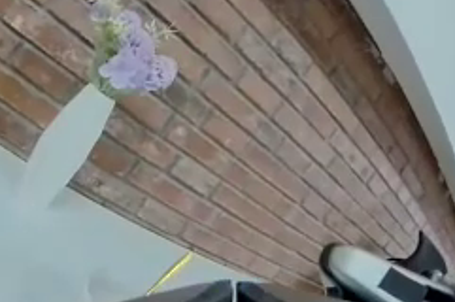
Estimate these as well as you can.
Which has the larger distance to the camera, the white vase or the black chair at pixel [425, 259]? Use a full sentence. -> Looking at the white vase and the black chair at pixel [425, 259], the one further back is the black chair.
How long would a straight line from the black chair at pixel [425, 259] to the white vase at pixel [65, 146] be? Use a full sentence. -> The actual distance between the black chair at pixel [425, 259] and the white vase at pixel [65, 146] is close to 110.4 cm.
